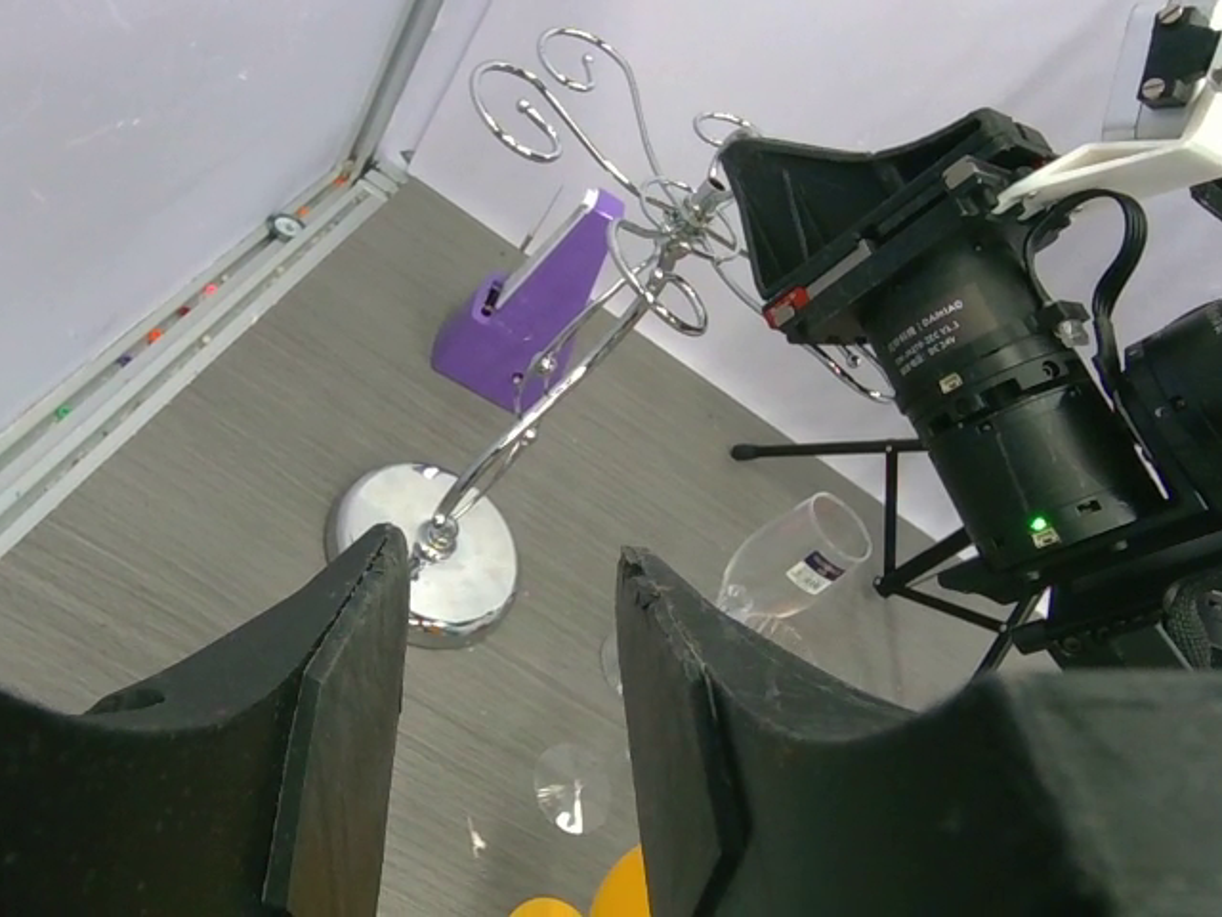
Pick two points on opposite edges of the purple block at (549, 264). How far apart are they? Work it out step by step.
Actual size ≈ 20.6 cm
Edge pixels: (465, 387), (601, 189)
Size in pixels = √((601 − 465)² + (387 − 189)²) = 240 px
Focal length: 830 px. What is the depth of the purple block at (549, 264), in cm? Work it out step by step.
Distance = focal length × actual size ÷ size in pixels = 830 × 20.6 ÷ 240 = 71.2 cm
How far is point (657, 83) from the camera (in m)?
0.799
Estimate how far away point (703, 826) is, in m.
0.073
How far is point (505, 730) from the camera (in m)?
0.553
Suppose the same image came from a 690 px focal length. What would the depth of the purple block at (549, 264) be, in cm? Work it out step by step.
Distance = focal length × actual size ÷ size in pixels = 690 × 20.6 ÷ 240 = 59.2 cm
